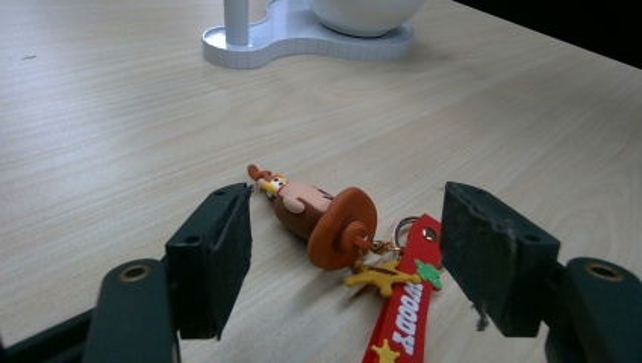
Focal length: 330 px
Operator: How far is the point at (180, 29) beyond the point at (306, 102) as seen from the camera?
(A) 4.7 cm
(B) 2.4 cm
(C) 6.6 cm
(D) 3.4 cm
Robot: C
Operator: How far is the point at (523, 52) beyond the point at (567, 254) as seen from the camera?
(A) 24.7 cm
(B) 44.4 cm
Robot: A
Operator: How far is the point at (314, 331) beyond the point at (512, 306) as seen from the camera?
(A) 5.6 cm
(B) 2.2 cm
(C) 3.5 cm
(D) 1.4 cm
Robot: A
